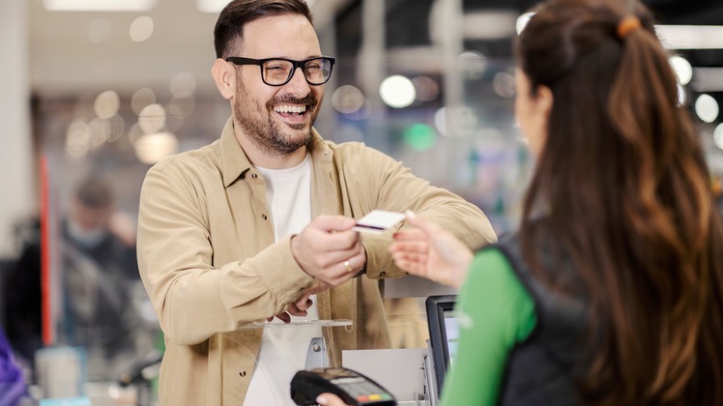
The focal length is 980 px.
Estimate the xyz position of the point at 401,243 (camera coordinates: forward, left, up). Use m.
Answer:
(1.66, -0.07, -0.07)

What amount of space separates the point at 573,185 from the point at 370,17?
1062cm

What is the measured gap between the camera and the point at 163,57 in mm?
13183

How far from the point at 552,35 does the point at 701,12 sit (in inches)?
348

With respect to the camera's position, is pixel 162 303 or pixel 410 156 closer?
pixel 162 303

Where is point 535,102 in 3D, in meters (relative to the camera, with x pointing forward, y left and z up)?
(1.31, -0.23, 0.13)

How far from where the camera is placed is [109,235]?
24.9 feet

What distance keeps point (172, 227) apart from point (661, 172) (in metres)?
1.12

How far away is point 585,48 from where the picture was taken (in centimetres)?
124

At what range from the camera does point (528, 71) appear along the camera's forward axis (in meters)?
1.30

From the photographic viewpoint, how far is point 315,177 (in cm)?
228

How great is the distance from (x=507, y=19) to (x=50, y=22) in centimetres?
539

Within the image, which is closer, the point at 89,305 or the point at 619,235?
the point at 619,235

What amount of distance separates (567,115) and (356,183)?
111 centimetres

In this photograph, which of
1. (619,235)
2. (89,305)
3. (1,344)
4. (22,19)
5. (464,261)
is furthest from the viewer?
(22,19)

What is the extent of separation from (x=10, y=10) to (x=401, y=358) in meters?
7.47

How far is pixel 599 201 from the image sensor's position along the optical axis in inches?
47.3

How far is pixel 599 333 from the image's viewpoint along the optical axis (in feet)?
3.88

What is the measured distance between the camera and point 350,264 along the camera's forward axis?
5.97 feet

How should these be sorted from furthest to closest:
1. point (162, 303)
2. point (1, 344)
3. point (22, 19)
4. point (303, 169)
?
point (22, 19), point (1, 344), point (303, 169), point (162, 303)

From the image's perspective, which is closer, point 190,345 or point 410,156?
point 190,345

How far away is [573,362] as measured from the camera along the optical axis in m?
1.21

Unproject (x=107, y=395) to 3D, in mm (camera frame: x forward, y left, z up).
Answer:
(3835, 998, -759)
